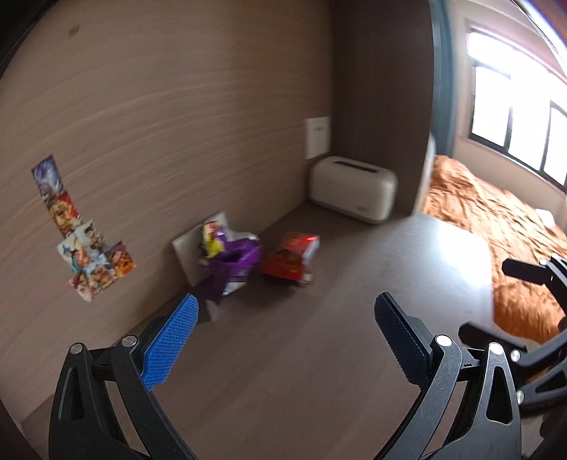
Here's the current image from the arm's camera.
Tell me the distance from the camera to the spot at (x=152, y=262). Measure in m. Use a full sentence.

The camera is separated from the spot at (x=152, y=262) by 0.24 m.

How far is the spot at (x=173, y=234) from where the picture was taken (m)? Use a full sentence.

In this image, the depth of the spot at (x=173, y=234) is roughly 0.25 m.

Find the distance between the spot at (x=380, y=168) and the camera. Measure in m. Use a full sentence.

Looking through the camera, the spot at (x=380, y=168) is about 0.40 m away.

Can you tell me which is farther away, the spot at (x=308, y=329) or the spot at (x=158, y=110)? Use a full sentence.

Of the spot at (x=308, y=329) and the spot at (x=158, y=110), the camera is farther from the spot at (x=308, y=329).

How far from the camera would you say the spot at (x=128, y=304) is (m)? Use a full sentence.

The range from the camera to the spot at (x=128, y=304) is 0.22 m.

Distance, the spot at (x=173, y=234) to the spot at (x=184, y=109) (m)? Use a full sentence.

A string stretched from the spot at (x=173, y=234) to the spot at (x=184, y=109) would measure 0.15 m.

